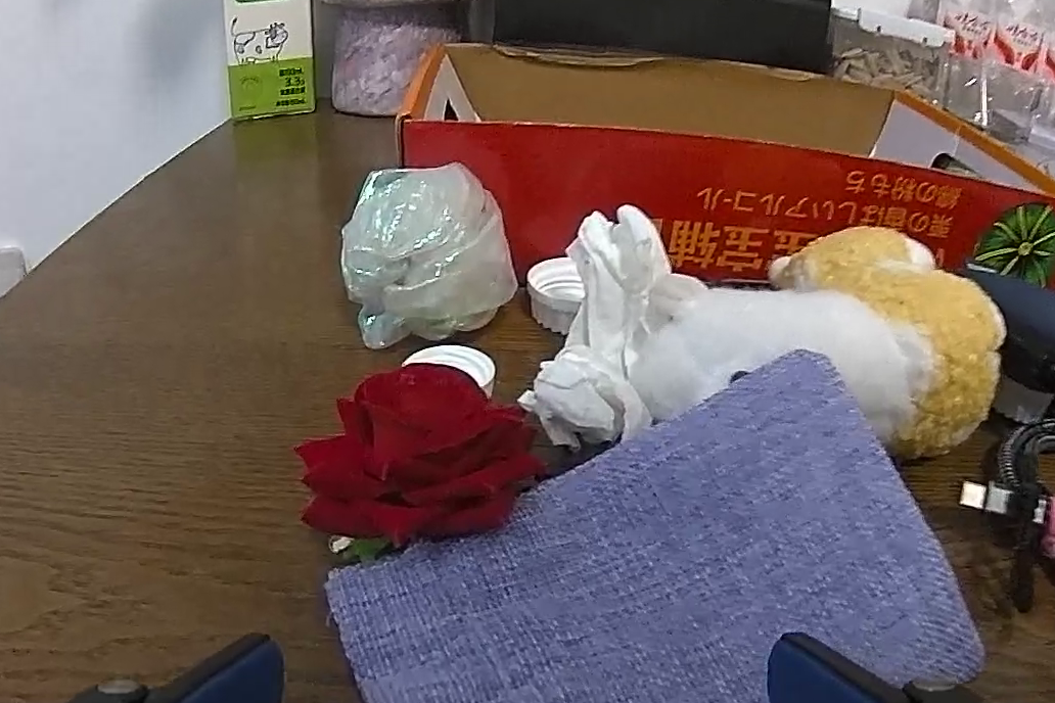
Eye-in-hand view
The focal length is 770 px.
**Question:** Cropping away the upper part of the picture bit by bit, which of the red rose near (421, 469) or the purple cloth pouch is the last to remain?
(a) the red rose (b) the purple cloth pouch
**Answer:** (b)

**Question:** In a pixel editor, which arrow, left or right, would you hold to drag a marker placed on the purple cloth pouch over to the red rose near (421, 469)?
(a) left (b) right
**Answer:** (a)

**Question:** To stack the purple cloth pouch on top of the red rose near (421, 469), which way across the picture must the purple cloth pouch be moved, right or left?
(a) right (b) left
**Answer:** (b)

